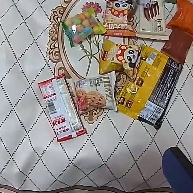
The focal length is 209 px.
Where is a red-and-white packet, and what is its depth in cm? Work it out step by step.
Location: (61, 106)
Opposite edges: (49, 79), (72, 138)
Size in the image = sqrt((72 - 49)^2 + (138 - 79)^2) = 63 px
Physical size: about 11.3 cm
Depth = focal length * physical size / size in the image = 209 * 11.3 / 63 = 37.5 cm
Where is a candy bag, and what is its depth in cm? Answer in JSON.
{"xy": [84, 26], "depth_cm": 39.6}
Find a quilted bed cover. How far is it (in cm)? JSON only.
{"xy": [7, 47], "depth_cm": 38.5}
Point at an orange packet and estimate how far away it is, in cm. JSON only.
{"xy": [185, 15], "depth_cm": 38.8}
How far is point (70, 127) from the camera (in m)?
0.361
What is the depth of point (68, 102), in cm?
36.2
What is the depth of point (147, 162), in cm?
35.1
